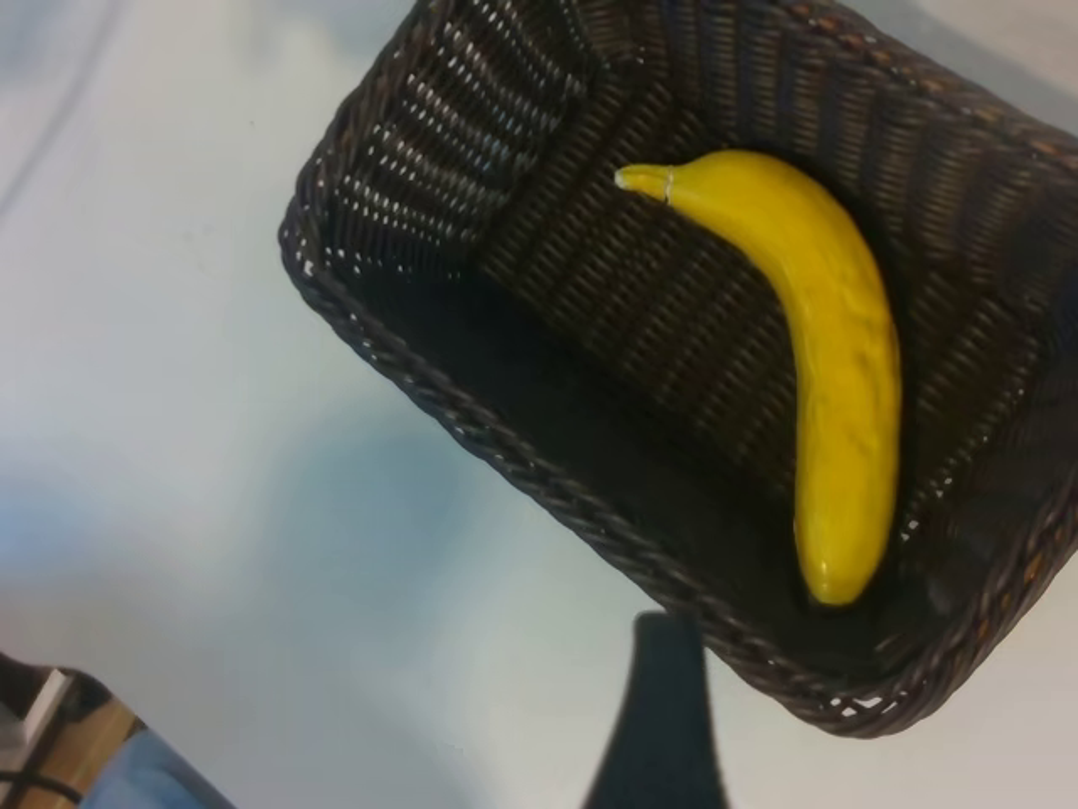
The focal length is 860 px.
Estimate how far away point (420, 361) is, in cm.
32.2
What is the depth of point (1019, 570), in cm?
25.5
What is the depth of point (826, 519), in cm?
33.9
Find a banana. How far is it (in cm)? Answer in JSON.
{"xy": [753, 201], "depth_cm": 36.6}
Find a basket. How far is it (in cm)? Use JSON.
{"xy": [590, 341], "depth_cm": 41.7}
